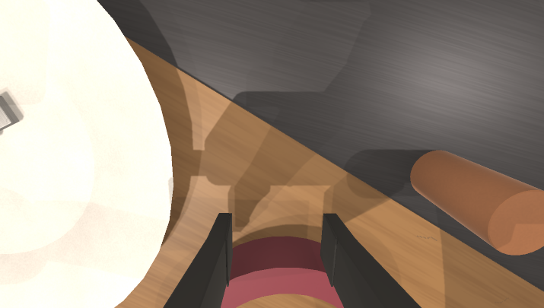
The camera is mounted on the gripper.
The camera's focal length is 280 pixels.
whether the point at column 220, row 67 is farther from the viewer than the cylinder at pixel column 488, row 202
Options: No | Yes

Yes

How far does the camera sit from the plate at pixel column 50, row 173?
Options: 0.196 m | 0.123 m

0.123 m

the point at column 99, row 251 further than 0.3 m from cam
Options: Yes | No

No

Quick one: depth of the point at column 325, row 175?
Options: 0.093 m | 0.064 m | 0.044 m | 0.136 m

0.136 m

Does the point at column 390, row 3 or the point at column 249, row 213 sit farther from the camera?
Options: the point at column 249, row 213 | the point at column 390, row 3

the point at column 249, row 213

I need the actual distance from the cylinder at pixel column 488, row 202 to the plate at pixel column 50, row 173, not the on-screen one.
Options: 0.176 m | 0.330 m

0.176 m

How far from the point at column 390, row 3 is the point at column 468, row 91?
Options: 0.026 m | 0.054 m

0.054 m

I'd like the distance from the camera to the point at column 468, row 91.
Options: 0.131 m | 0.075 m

0.131 m

